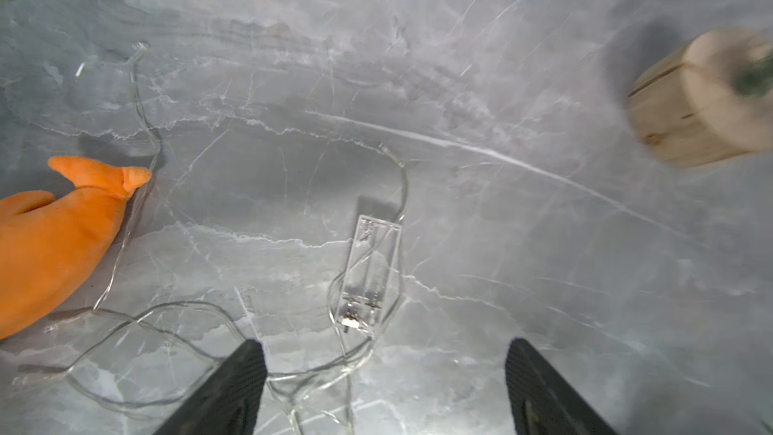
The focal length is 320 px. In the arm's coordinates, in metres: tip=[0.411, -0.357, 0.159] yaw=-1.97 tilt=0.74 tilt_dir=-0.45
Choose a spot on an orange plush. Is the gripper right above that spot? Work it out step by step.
Orange plush: pixel (26, 253)
Where the gripper would land: (383, 304)
Offset right in the image ≈ -0.219 m
Offset up in the image ≈ 0.033 m
Image right, in the arm's axes = (cos(yaw), sin(yaw)) = (cos(-1.97), sin(-1.97)) = (-0.389, -0.921)
Image up, in the arm's axes = (-sin(yaw), cos(yaw)) = (0.921, -0.389)
Move = offset right × image right + offset up × image up = -0.219 × (-0.389, -0.921) + 0.033 × (0.921, -0.389) = (0.116, 0.189) m
New position = tip + move = (0.411, -0.357) + (0.116, 0.189) = (0.527, -0.168) m
Distance to move = √(0.116² + 0.189²) = 0.222 m
Lined up (within 0.02 m)? 0.222 ≥ 0.02, so no
